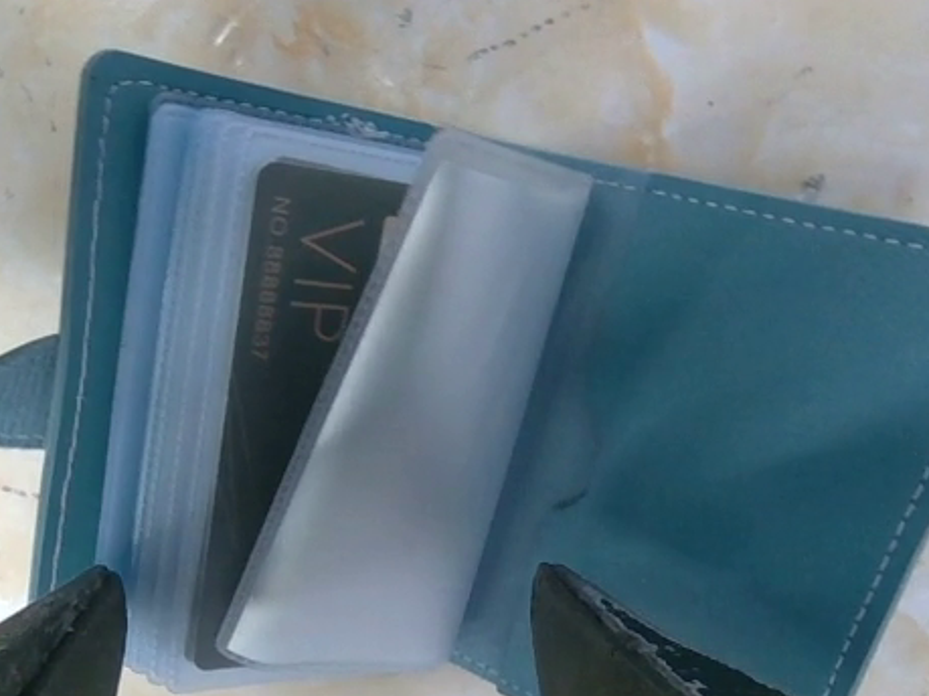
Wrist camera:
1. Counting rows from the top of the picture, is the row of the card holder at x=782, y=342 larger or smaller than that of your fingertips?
smaller
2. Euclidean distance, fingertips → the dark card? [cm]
6.1
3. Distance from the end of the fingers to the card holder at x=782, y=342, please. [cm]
8.3
